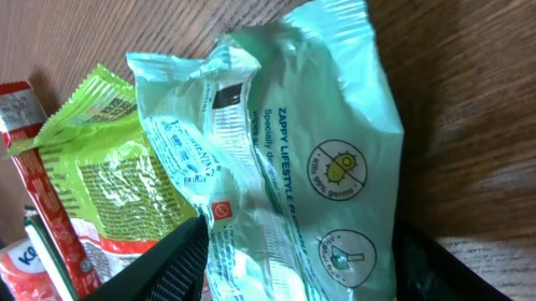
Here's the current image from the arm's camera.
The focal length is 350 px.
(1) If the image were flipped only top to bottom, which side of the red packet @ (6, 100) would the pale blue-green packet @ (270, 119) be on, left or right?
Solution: right
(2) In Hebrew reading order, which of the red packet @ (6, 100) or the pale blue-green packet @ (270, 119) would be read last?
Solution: the red packet
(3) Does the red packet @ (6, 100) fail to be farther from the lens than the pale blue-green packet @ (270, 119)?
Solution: no
